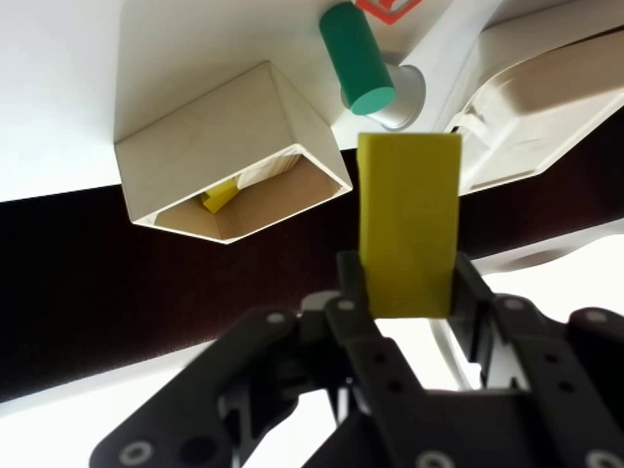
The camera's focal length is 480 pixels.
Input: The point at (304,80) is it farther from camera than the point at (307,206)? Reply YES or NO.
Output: NO
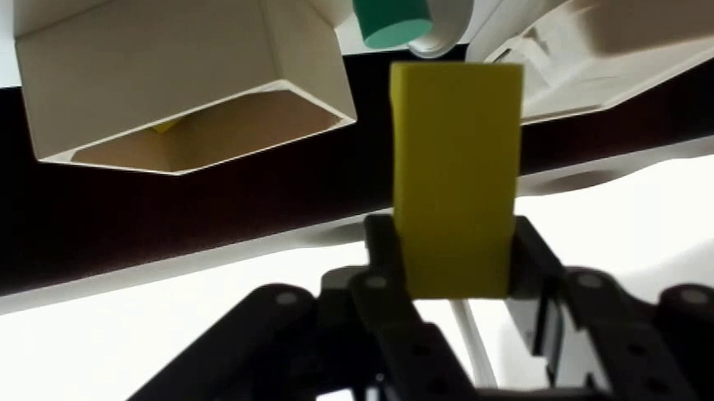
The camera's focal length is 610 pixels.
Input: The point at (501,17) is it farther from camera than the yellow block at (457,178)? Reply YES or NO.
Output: YES
